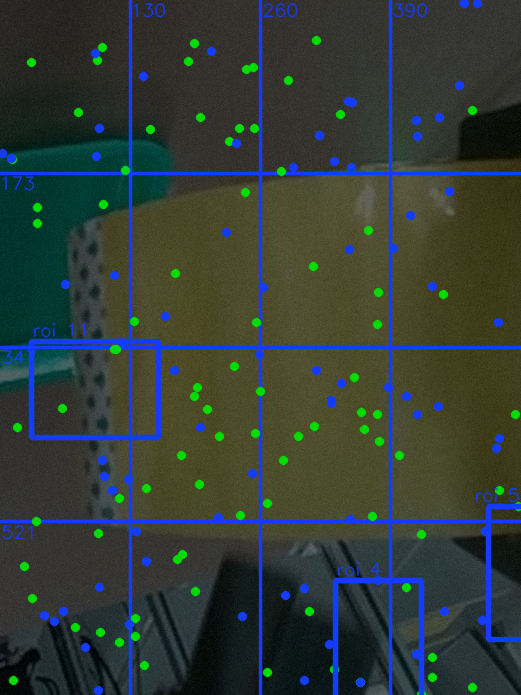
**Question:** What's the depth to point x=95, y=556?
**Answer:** 128.2 centimeters

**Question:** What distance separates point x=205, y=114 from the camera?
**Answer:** 74.7 centimeters

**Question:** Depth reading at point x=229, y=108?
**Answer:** 75.3 centimeters

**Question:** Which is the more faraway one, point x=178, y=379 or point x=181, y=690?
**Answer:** point x=181, y=690

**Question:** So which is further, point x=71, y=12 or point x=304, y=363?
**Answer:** point x=71, y=12

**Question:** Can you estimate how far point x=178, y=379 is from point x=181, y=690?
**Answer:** 11.8 centimeters

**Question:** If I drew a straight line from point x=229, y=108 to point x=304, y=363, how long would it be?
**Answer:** 62.9 centimeters

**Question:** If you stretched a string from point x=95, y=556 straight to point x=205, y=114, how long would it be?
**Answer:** 70.2 centimeters

